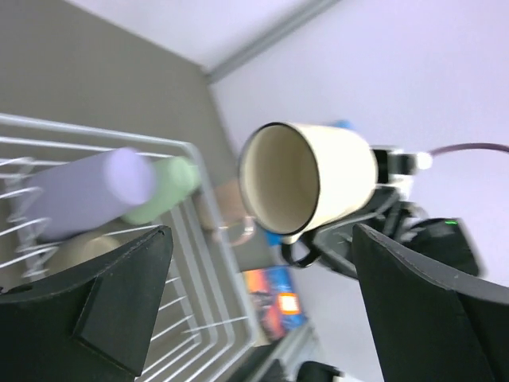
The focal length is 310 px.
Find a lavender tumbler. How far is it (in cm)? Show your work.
Pixel: (89, 191)
Edges: (24, 214), (152, 170)
Apparent size = √((152 − 24)² + (214 − 170)²) = 135 px
Actual size ≈ 13.9 cm
Distance = focal length × actual size / apparent size = 310 × 13.9 / 135 = 31.9 cm
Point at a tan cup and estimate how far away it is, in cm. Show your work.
Pixel: (308, 175)
Edges: (244, 201), (364, 140)
Apparent size = √((364 − 244)² + (201 − 140)²) = 135 px
Actual size ≈ 11.2 cm
Distance = focal length × actual size / apparent size = 310 × 11.2 / 135 = 25.7 cm
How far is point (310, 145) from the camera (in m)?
0.210
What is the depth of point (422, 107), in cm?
69.0
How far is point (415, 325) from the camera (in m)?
0.086
